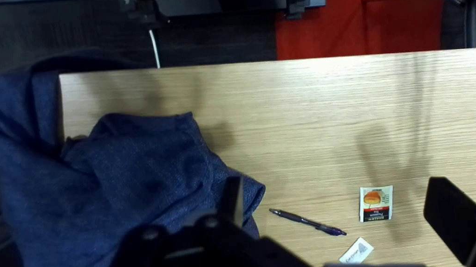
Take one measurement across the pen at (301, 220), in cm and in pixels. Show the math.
True size ~ 14.3 cm
Edges: (268, 210), (345, 235)
Size in the image = sqrt((345 - 268)**2 + (235 - 210)**2) = 81 px
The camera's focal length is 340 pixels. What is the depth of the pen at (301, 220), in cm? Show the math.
Distance = focal length * true size / size in the image = 340 * 14.3 / 81 = 60.0 cm
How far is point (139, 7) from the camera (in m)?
0.414
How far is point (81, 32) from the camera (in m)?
1.257
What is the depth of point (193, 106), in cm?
52.3
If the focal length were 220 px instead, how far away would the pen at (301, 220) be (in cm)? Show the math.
Distance = focal length * true size / size in the image = 220 * 14.3 / 81 = 38.8 cm
